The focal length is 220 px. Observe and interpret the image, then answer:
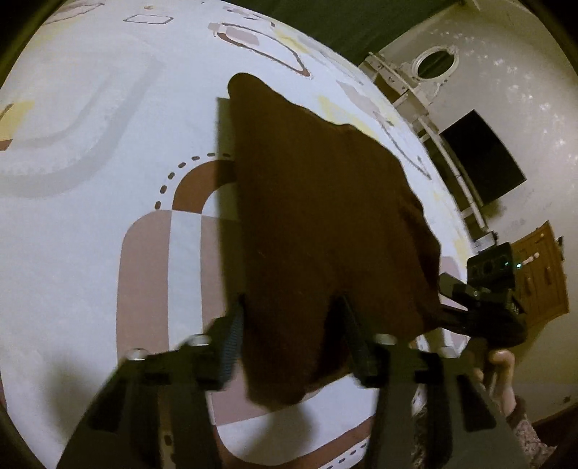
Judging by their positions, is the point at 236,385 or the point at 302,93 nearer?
the point at 236,385

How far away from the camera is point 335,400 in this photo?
11.3 centimetres

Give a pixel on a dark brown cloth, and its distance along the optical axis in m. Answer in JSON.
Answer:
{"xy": [318, 217], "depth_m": 0.133}

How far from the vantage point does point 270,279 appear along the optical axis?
102 millimetres

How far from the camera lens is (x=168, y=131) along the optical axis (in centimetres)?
12.5

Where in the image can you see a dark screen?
(484,159)

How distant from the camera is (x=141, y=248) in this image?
0.091 m

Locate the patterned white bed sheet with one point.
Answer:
(90,144)

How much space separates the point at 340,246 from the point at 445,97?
2425 mm

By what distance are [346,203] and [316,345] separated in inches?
4.03

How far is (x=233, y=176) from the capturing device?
14.2 cm

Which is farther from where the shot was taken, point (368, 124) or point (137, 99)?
point (368, 124)

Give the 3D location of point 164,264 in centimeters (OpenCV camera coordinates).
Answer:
(-6.2, 1.0, 9.5)

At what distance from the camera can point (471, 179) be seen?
3.955 feet

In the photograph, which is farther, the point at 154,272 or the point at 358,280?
the point at 358,280

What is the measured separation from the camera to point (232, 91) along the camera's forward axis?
15.2 cm

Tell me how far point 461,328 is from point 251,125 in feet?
0.849

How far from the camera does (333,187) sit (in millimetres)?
157

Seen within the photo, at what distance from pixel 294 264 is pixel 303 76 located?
41.4 centimetres

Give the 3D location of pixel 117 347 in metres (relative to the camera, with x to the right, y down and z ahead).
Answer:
(-0.076, 0.046, 0.066)

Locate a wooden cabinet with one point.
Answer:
(542, 274)
